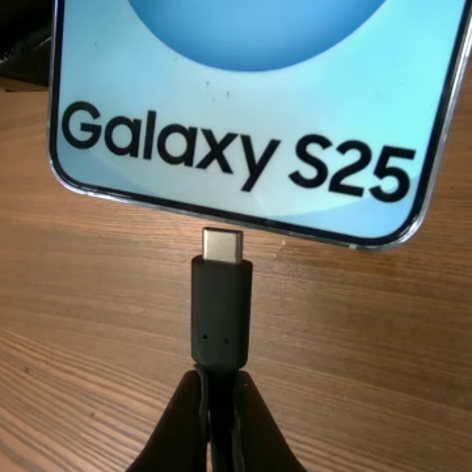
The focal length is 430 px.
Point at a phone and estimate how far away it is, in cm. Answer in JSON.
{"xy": [253, 112], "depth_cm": 7.2}
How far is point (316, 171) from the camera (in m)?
0.071
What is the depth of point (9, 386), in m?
0.456
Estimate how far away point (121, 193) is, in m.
0.081
